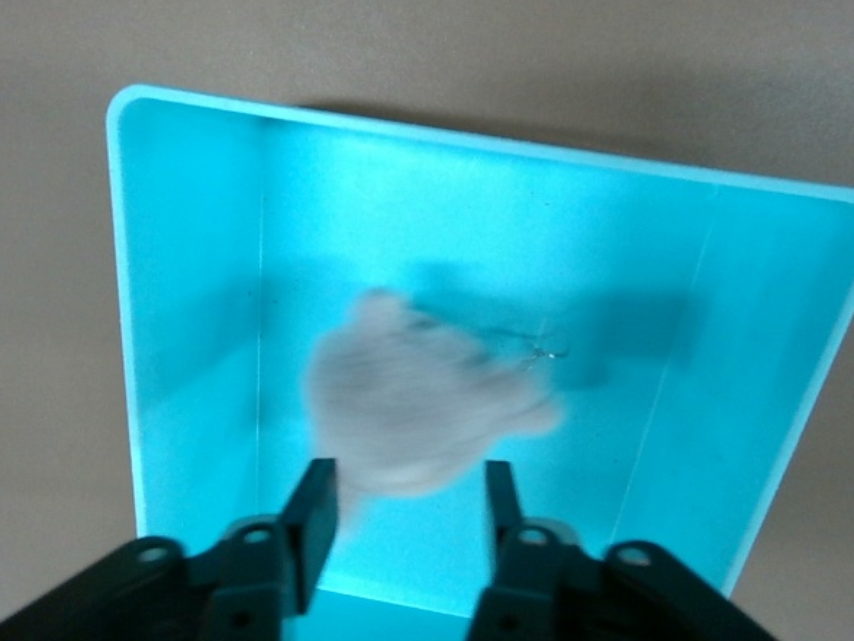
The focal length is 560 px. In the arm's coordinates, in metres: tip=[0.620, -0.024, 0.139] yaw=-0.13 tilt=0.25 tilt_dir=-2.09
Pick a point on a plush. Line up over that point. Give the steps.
Plush: pixel (411, 408)
Spot straight below the gripper: (445, 347)
Error right in the image ~ -0.014 m
Error up in the image ~ -0.019 m
Image right, in the arm's axes = (cos(yaw), sin(yaw)) = (cos(-0.13), sin(-0.13)) = (0.992, -0.130)
Image up, in the arm's axes = (-sin(yaw), cos(yaw)) = (0.130, 0.992)
Move = error right * image right + error up * image up = -0.014 * (0.992, -0.130) + (-0.019) * (0.130, 0.992) = (-0.016, -0.017) m
Goal = tip + move = (0.620, -0.024) + (-0.016, -0.017) = (0.604, -0.041) m
Length of the move = sqrt((-0.016)**2 + (-0.017)**2) = 0.023 m
Already lined up (within 0.02 m)? 0.023 >= 0.02, so no
